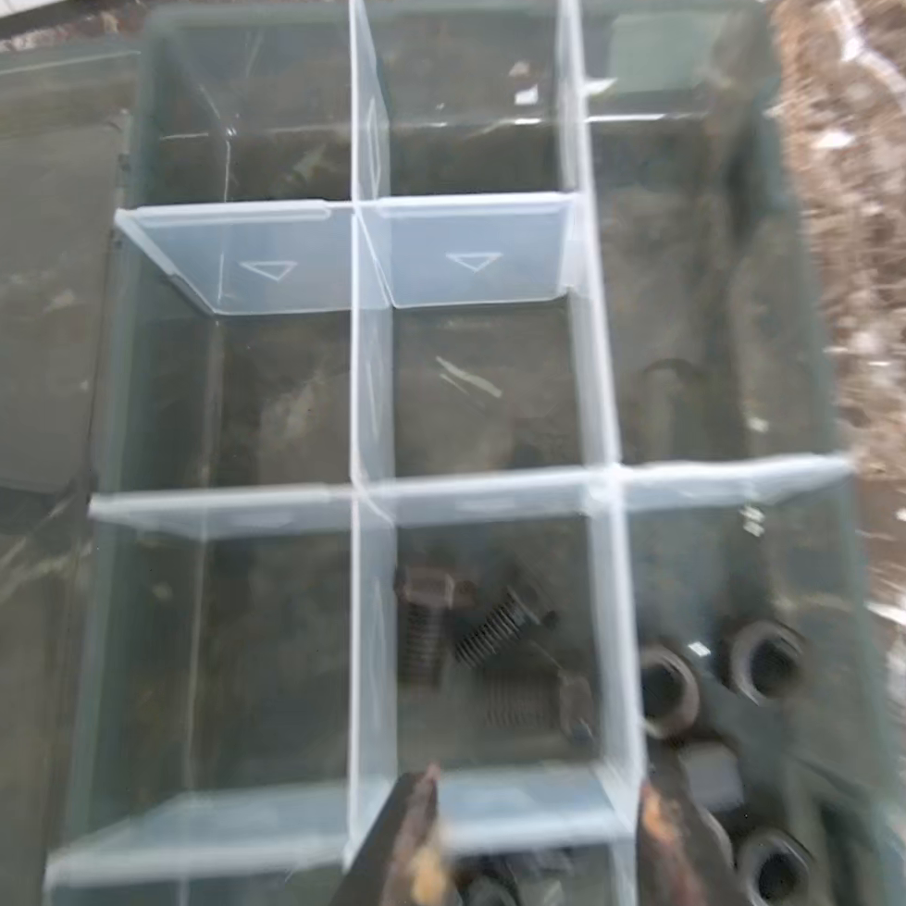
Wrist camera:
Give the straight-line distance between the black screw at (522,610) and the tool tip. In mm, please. around 103 mm
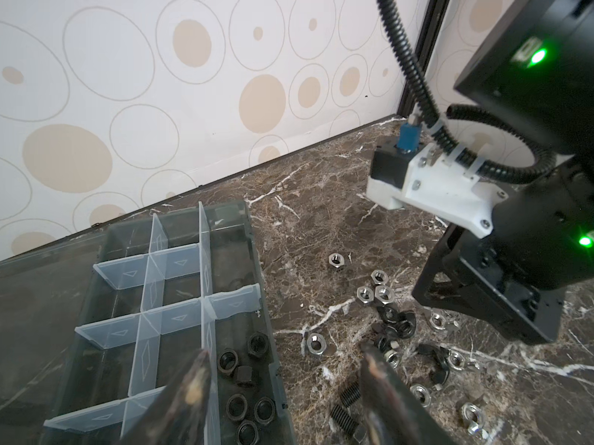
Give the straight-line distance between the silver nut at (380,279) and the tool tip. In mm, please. around 280 mm
